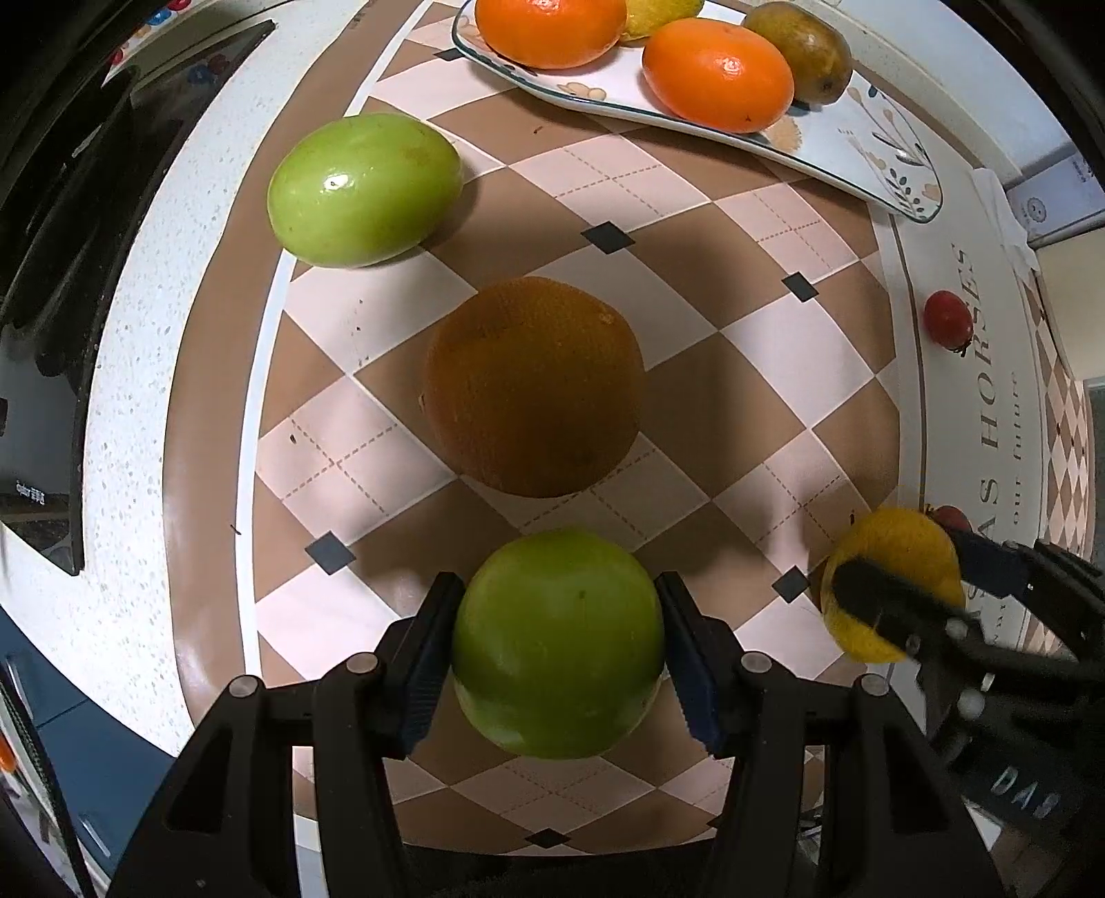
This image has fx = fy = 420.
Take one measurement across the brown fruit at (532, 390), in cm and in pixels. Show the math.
Actual size ≈ 5.2 cm
Edge pixels: (519, 496), (547, 278)
Size in pixels = √((547 - 519)² + (496 - 278)²) = 220 px
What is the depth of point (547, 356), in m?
0.09
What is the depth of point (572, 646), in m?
0.08
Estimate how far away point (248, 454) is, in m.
0.12
